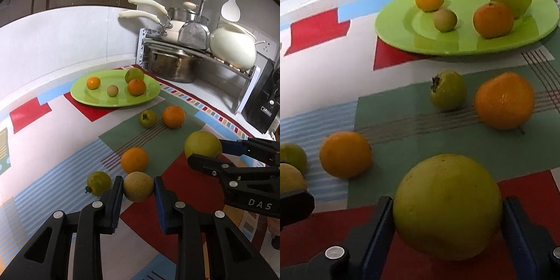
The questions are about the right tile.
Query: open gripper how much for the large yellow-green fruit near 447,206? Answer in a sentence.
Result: It measures about 0.046 m.
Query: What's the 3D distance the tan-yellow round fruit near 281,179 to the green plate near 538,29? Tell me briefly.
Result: Roughly 0.256 m.
